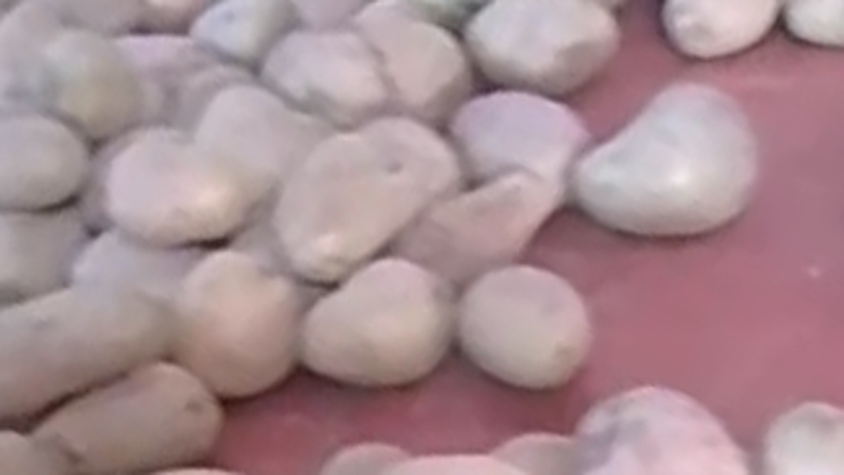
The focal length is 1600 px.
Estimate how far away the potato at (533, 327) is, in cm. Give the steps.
Edges: (456, 327), (593, 327)
Actual span ~ 5.5 cm
Span in pixels = 593 - 456 = 137 px
Distance = focal length * actual span / span in pixels = 1600 * 5.5 / 137 = 64.2 cm
